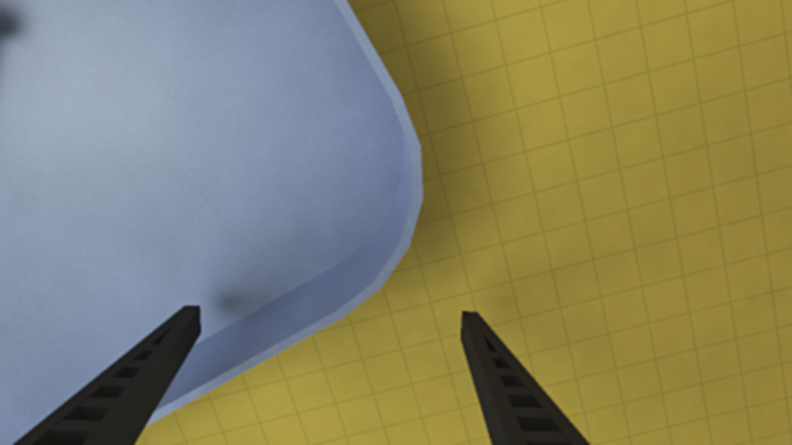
Image vertical correction to aim the jaws at the point at (772,163): up
Up/down (gripper camera) from the gripper's centerline to the point at (554,147): up
L/R of the point at (554,147) w.r.t. gripper: right
lateral correction for the point at (772,163): right
TCP approach distance the point at (772,163) (millimetres): 16
